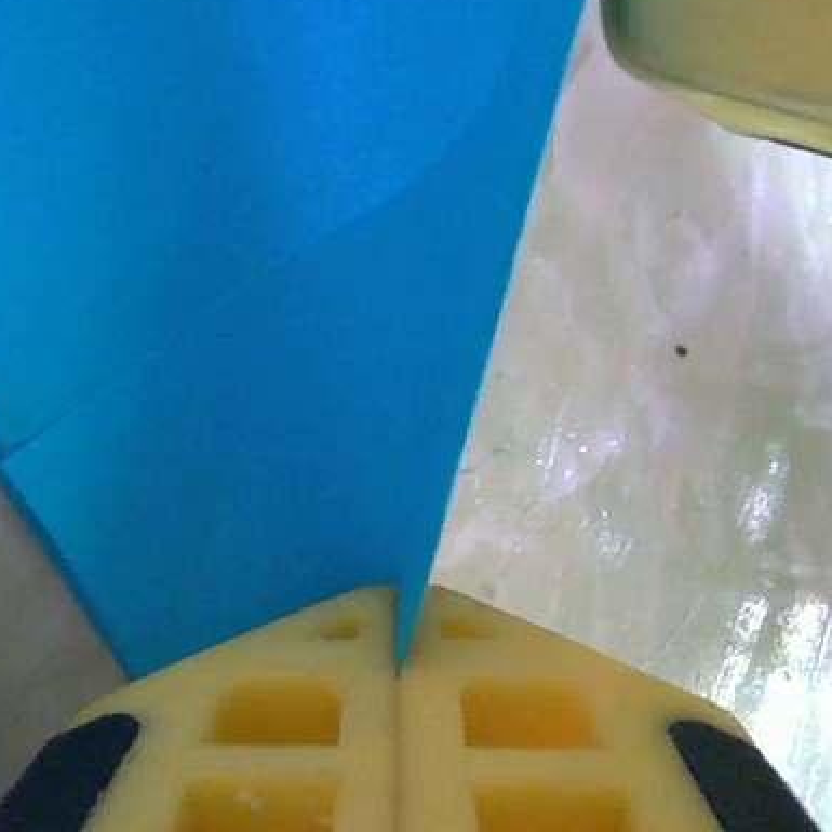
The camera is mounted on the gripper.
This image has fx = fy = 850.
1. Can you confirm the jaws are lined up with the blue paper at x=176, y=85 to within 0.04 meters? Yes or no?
No
